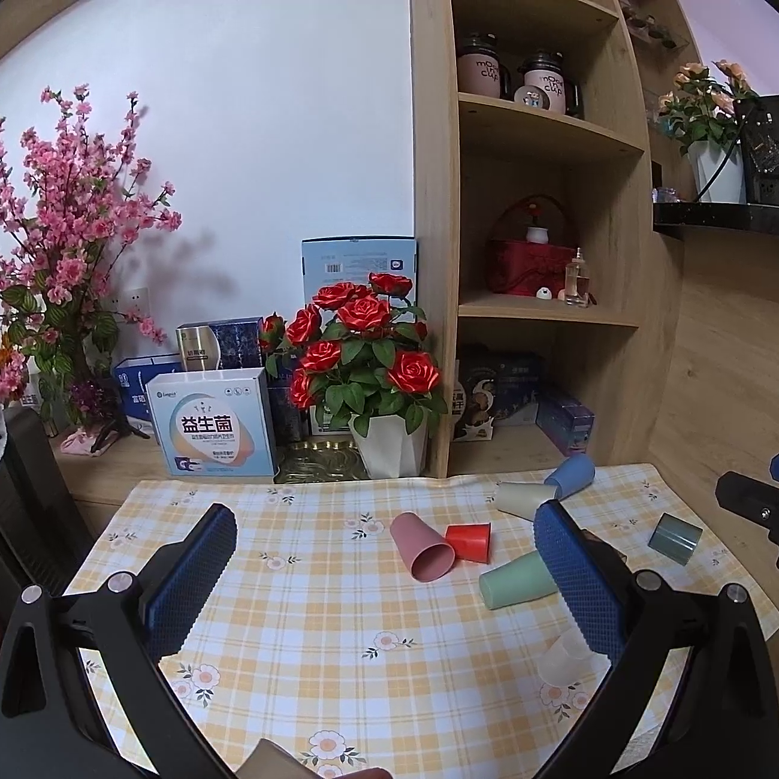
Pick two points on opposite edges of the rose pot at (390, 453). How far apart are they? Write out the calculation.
True size ≈ 13.1 cm
Edge pixels: (358, 447), (425, 445)
Apparent size = √((425 - 358)² + (447 - 445)²) = 67 px
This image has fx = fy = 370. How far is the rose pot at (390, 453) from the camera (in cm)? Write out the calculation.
Distance from the camera = focal length · true size / apparent size = 370 · 13.1 / 67 = 72.3 cm
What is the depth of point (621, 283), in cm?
65.6
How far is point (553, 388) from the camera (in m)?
0.957
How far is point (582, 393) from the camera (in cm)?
85.6
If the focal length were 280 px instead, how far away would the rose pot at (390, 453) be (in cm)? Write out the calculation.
Distance from the camera = focal length · true size / apparent size = 280 · 13.1 / 67 = 54.7 cm
